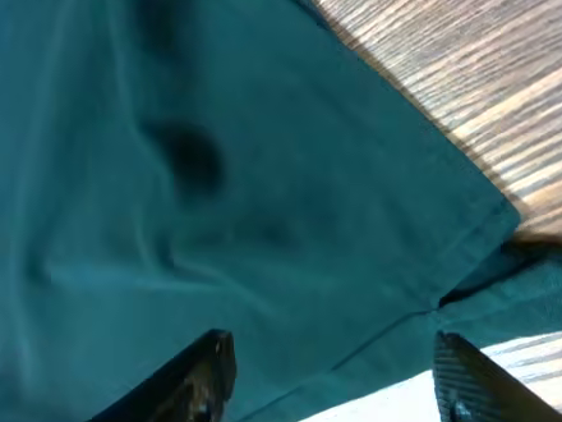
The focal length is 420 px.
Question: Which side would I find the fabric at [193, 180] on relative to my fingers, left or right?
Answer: left

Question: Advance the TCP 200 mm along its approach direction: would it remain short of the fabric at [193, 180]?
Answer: no

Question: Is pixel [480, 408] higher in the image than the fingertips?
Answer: no

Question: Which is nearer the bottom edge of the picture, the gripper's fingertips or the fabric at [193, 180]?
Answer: the gripper's fingertips

